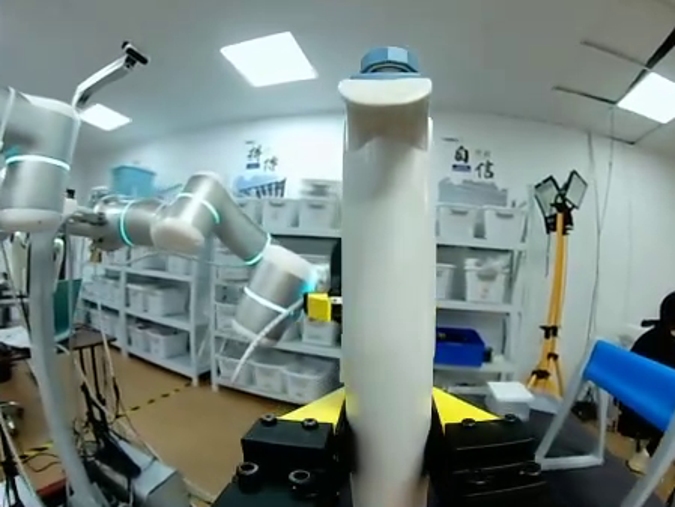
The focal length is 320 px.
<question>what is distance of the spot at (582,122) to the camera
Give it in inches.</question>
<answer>81.1 inches</answer>
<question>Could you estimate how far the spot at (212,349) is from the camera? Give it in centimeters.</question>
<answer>242.5 centimeters</answer>
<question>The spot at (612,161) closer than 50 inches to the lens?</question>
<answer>no</answer>
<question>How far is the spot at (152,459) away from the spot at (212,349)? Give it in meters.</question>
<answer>1.568 meters</answer>
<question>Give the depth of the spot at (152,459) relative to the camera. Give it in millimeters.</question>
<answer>886 millimeters</answer>
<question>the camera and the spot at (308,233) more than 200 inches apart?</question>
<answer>no</answer>
